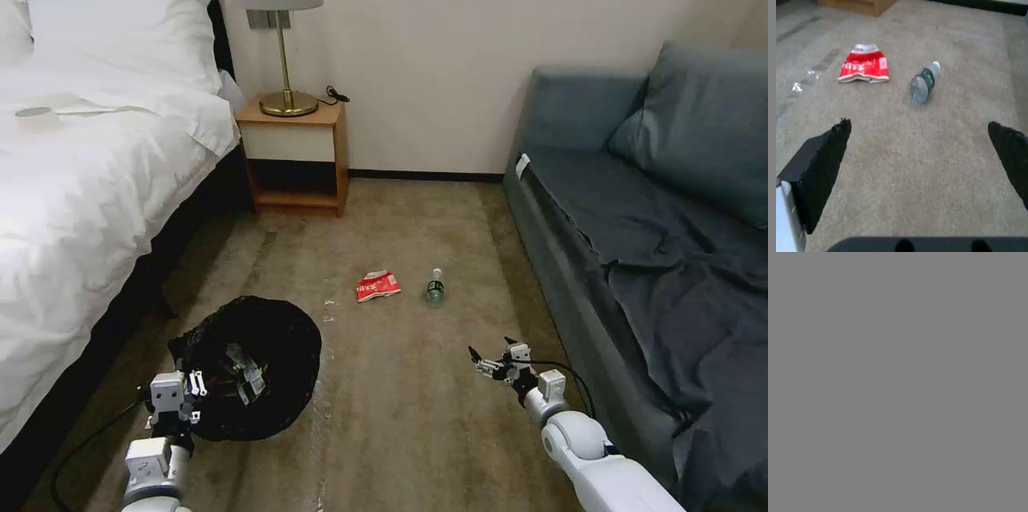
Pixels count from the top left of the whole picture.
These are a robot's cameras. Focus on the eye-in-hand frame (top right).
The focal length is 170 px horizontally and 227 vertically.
Relative to the spot at pixel 872,225, how far back does the spot at pixel 856,47 sit?
(a) 64 mm
(b) 263 mm
(c) 130 mm
(d) 532 mm
Answer: (b)
Relative to the red-and-white packet seen at 864,65, how far back does the spot at pixel 813,42 sit?
(a) 178 mm
(b) 280 mm
Answer: (a)
Relative to the spot at pixel 965,183, how far back does the spot at pixel 1026,43 sit?
(a) 435 mm
(b) 746 mm
Answer: (a)
How far from the red-and-white packet seen at 864,65 is the spot at pixel 934,97?
(a) 247 mm
(b) 128 mm
Answer: (a)
please estimate depth for the spot at pixel 934,97
(a) 780 mm
(b) 349 mm
(c) 522 mm
Answer: (c)
